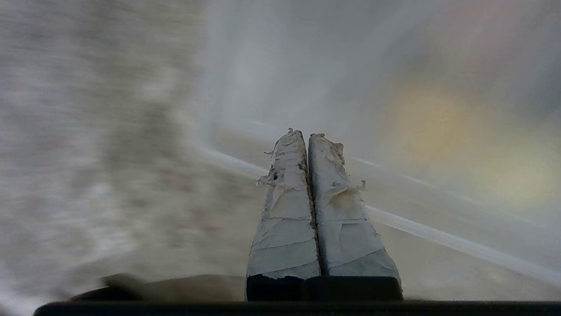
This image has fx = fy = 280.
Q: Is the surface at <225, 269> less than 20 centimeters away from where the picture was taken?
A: No
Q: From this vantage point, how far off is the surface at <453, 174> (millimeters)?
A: 266 millimeters
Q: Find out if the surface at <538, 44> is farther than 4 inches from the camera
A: Yes
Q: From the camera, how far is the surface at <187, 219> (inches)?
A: 14.0 inches
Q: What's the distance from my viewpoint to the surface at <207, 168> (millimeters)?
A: 305 millimeters
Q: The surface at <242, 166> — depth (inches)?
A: 11.7 inches
